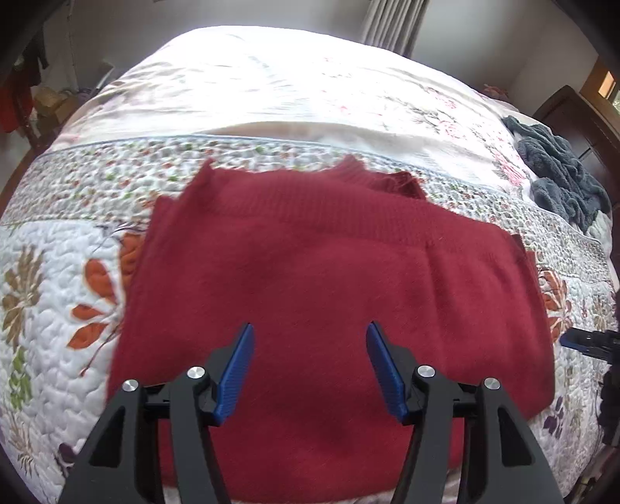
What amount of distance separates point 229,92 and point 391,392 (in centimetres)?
50.1

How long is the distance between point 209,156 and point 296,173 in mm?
125

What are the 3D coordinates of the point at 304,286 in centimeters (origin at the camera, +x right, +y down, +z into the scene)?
(-0.3, 1.9, 18.8)

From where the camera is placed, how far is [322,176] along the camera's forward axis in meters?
0.237

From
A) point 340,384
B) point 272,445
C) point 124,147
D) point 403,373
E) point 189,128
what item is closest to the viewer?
point 403,373

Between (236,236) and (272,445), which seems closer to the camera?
(272,445)

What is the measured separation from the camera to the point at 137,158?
23.1 cm

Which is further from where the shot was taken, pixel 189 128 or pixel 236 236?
pixel 189 128

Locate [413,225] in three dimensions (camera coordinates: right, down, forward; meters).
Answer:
(0.108, -0.038, 0.225)

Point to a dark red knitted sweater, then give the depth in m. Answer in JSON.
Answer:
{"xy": [310, 279], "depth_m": 0.191}

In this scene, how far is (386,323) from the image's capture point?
7.16 inches

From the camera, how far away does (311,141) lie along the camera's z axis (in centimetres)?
29.7

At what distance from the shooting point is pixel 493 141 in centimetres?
43.8

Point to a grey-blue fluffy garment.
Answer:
(558, 170)

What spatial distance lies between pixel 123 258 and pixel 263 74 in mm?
476

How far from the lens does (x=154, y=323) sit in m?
0.144

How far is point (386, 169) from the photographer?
295mm

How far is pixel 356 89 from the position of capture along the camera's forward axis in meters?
0.424

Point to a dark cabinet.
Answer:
(577, 120)

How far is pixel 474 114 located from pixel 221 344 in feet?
2.863
